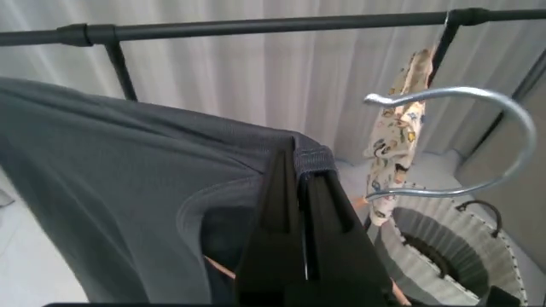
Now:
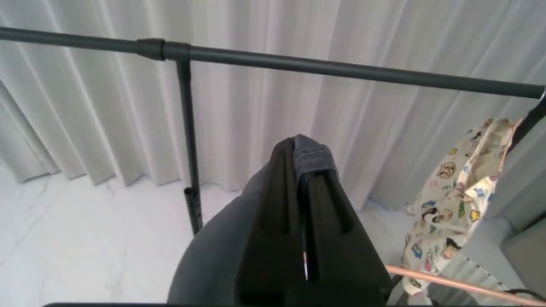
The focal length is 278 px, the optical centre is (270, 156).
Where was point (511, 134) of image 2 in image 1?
[430, 62]
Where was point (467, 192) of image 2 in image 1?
[402, 118]
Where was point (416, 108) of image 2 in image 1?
[357, 62]
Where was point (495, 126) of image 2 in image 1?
[417, 58]
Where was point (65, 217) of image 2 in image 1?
[31, 245]
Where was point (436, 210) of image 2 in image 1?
[384, 144]
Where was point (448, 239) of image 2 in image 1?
[396, 164]
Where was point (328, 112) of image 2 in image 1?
[276, 82]
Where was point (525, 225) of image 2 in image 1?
[470, 152]
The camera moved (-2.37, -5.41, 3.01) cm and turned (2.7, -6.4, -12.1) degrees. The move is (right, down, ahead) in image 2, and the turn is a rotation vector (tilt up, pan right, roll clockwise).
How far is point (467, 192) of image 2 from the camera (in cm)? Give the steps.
Same point in image 1: (402, 118)
Lens distortion: small
With the camera's turn undone = (402, 118) rotated by (-2.7, 6.4, 12.1) degrees = (446, 163)
Parallax in y = 163 - 192 = -29 px
Pixels from centre = 163 - 156 = 7 px
Depth = (focal length * move down - pixels from centre * move ahead) / parallax = (278 * (-5.41) - 7 * 3.01) / (-29) = (-1503.98 - 21.07) / (-29) = -1525.05 / (-29) = 52.6 cm
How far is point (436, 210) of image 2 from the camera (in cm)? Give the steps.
Same point in image 1: (384, 144)
Lens distortion: small
With the camera's turn undone = (384, 144) rotated by (-2.7, 6.4, 12.1) degrees = (421, 186)
Parallax in y = 186 - 210 = -24 px
Pixels from centre = 186 - 156 = 30 px
Depth = (focal length * move down - pixels from centre * move ahead) / parallax = (278 * (-5.41) - 30 * 3.01) / (-24) = (-1503.98 - 90.3) / (-24) = -1594.28 / (-24) = 66.4 cm
